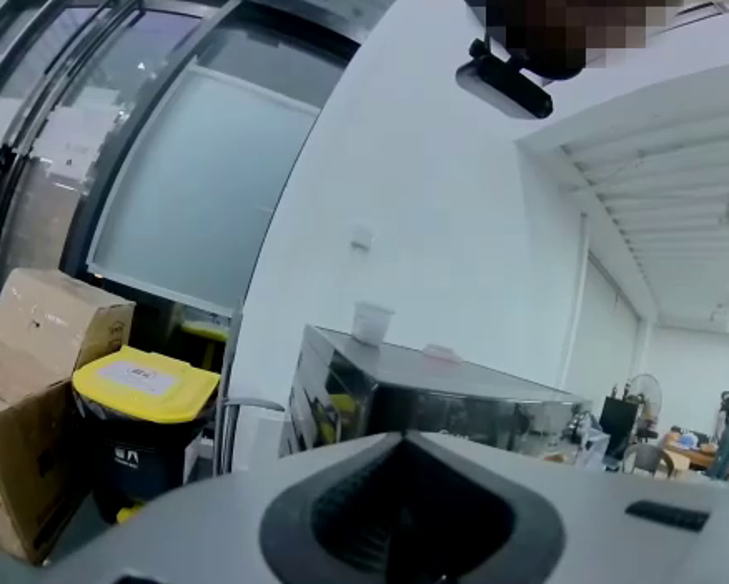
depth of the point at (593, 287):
205.4 centimeters
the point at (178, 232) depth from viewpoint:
102.5 centimeters
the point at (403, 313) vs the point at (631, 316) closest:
the point at (403, 313)
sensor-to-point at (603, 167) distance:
132.8 centimeters
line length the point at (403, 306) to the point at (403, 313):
2.9 centimeters
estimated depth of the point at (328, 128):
95.4 centimeters
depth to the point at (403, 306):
107.1 centimeters
